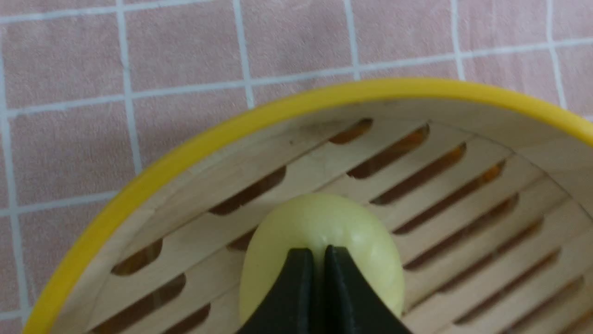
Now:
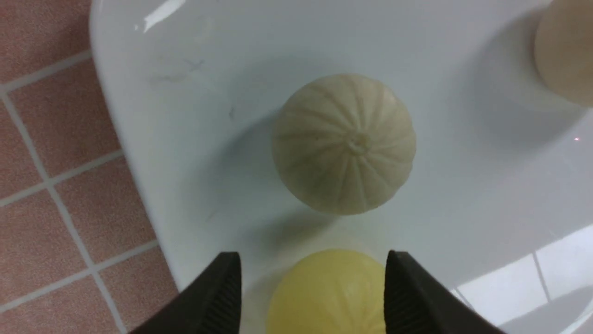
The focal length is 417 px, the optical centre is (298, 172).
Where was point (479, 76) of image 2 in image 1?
out of view
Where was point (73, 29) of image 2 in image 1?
out of view
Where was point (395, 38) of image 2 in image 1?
out of view
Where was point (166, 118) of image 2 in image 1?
out of view
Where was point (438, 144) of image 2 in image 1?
out of view
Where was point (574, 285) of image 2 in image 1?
out of view
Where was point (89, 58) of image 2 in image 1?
out of view
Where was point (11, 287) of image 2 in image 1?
out of view
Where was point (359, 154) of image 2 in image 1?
out of view
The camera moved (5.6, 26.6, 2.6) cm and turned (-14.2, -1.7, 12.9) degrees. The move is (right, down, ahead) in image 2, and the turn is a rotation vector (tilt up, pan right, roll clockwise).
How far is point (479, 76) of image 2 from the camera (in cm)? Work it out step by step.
Same point in image 1: out of view, so can't triangulate
Depth by eye ≈ 17.7 cm
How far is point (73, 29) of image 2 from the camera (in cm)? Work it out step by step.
Same point in image 1: out of view, so can't triangulate
Depth by eye ≈ 16.5 cm
